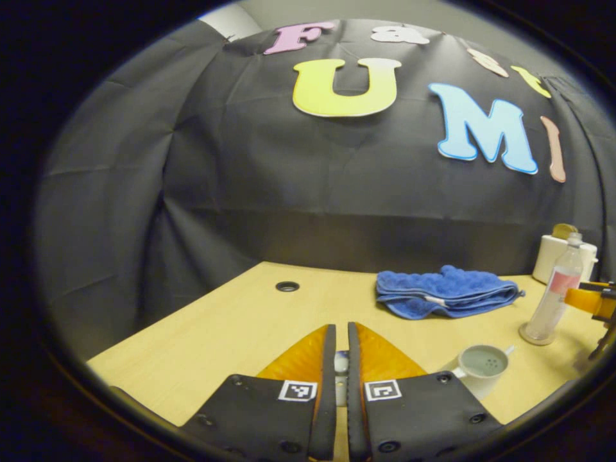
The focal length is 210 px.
Give the 3D distance separating the spot at pixel 302,285 and the spot at pixel 313,161. I need it in millimetres. -> About 370 mm
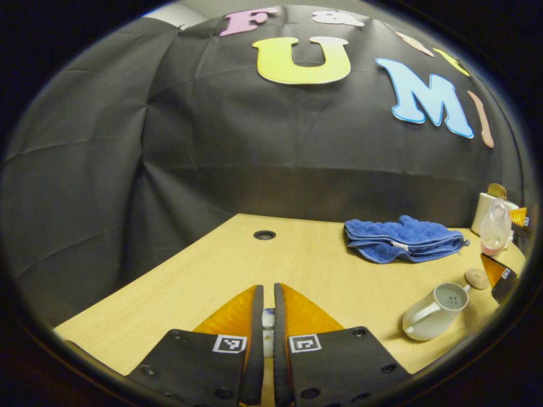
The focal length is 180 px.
Give the 3D distance separating the spot at pixel 336,139 and the spot at pixel 378,217. I need it in millimetres. -> About 298 mm
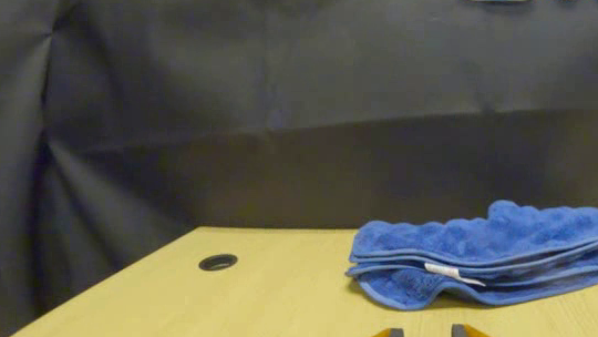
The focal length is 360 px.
Give the 3D distance separating the spot at pixel 361,142 and the spot at pixel 311,220. I need it in millimetres. -> About 171 mm
